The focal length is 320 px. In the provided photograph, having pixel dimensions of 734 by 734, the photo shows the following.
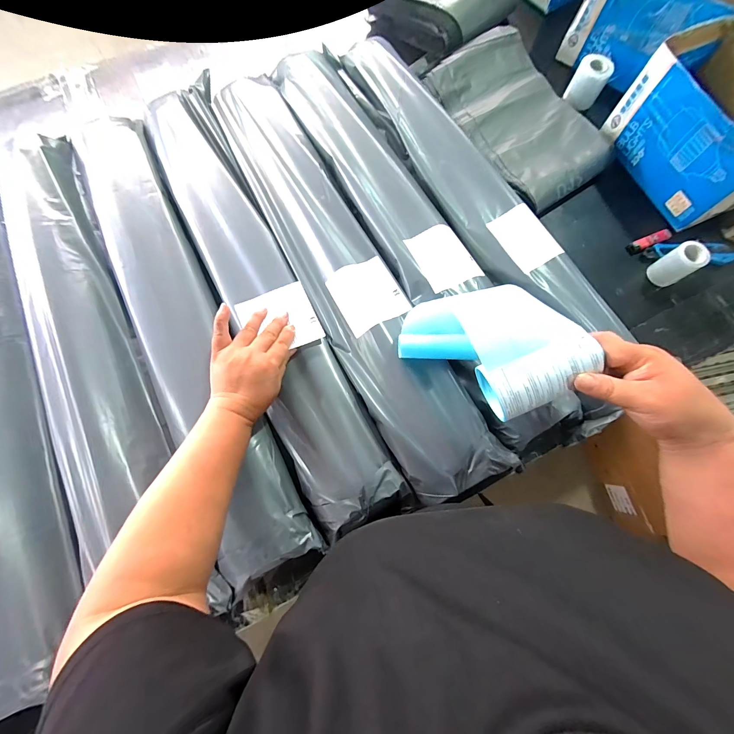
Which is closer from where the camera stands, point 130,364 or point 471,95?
point 130,364

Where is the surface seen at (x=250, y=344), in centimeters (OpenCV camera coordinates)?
(-14.5, -2.8, 39.5)

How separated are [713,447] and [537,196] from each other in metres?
0.517

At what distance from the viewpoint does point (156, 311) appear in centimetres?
46.6

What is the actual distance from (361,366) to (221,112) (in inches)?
20.77

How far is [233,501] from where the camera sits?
40.8 cm

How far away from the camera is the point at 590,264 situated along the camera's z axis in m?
0.587

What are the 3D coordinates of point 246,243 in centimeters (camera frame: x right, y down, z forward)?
(-18.8, -19.4, 49.8)

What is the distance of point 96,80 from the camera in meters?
0.740

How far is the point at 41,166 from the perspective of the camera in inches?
20.54

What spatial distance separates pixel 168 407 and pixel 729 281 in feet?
3.243

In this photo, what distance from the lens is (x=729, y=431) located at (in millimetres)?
262

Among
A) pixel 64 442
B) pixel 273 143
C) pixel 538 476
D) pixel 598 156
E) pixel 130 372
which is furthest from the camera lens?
pixel 538 476

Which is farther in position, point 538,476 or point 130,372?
point 538,476

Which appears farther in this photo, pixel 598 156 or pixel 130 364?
pixel 598 156

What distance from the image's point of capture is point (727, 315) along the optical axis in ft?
1.882

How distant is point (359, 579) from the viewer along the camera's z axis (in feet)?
0.712

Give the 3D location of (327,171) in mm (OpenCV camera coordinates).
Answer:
(-66, -328, 532)

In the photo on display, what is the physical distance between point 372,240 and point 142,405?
419 millimetres

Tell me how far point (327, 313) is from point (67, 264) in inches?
16.04

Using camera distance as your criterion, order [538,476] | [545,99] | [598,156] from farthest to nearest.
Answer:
[538,476] → [545,99] → [598,156]

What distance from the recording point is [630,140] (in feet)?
2.083

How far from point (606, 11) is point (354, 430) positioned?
98.6cm
